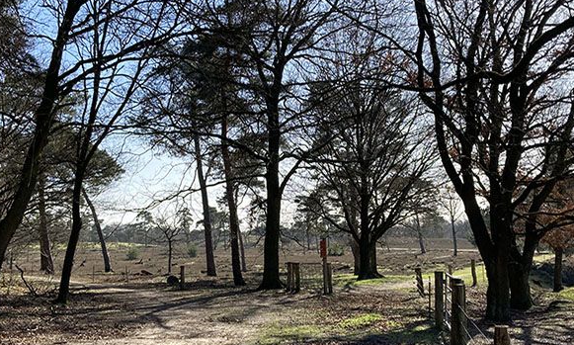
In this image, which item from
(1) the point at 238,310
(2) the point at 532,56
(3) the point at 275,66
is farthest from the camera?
(3) the point at 275,66

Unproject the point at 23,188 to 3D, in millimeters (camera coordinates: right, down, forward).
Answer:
(-5218, 320, 11803)

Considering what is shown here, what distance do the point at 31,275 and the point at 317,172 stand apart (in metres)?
14.0

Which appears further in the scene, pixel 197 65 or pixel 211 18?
pixel 197 65

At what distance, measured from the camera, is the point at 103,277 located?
33.3 meters

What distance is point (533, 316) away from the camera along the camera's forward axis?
15.4 m

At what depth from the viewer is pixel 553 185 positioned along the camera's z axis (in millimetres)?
13784

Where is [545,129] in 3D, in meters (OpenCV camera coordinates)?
(5.05, -0.84, 11.84)

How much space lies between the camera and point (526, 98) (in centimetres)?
1282

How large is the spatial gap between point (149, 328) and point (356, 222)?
18652mm

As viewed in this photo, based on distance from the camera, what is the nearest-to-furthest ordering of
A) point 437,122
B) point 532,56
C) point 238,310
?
point 532,56 → point 437,122 → point 238,310

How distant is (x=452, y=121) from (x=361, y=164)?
469 inches

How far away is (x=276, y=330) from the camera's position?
11.6m

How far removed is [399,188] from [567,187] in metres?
11.4

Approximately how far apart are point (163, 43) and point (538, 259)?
1686 inches

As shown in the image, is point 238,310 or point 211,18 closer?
point 211,18

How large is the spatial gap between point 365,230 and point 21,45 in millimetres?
19674

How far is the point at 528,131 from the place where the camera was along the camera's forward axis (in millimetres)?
12257

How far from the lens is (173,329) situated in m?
11.7

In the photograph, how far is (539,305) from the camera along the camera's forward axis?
18.5 m

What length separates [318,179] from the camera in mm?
27386

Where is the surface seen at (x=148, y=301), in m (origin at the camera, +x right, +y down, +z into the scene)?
(-4.06, 3.77, 17.37)

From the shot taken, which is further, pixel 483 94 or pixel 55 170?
pixel 55 170
